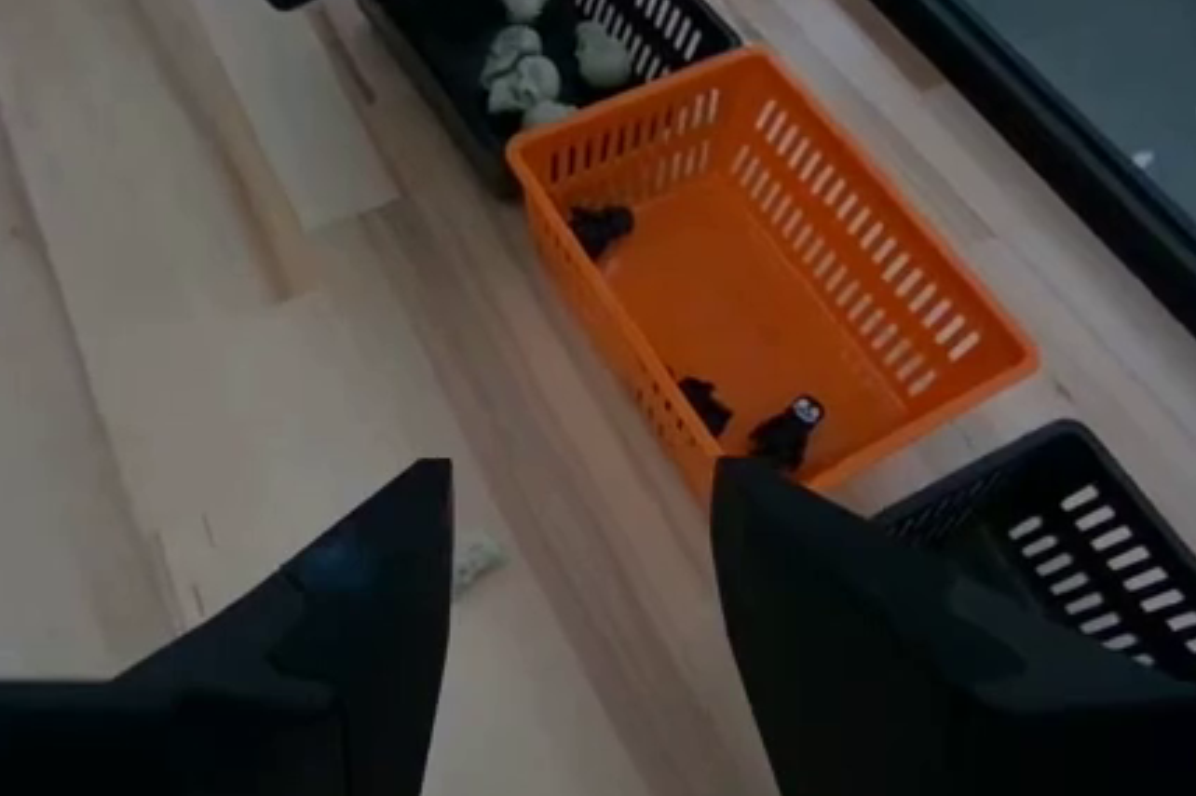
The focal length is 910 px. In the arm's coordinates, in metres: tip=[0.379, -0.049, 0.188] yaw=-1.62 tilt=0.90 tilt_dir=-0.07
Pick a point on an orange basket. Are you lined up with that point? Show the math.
Orange basket: pixel (783, 291)
Spot straight below the gripper: (509, 730)
Error right in the image ≈ 0.109 m
Error up in the image ≈ 0.160 m
Image right, in the arm's axes = (cos(yaw), sin(yaw)) = (cos(-1.62), sin(-1.62)) = (-0.049, -0.999)
Image up, in the arm's axes = (-sin(yaw), cos(yaw)) = (0.999, -0.049)
Move = error right · image right + error up · image up = 0.109 · (-0.049, -0.999) + 0.160 · (0.999, -0.049) = (0.154, -0.117) m
Goal = tip + move = (0.379, -0.049) + (0.154, -0.117) = (0.533, -0.166) m
Distance to move = √(0.154² + (-0.117)²) = 0.193 m
Lined up (within 0.02 m)? 0.193 ≥ 0.02, so no
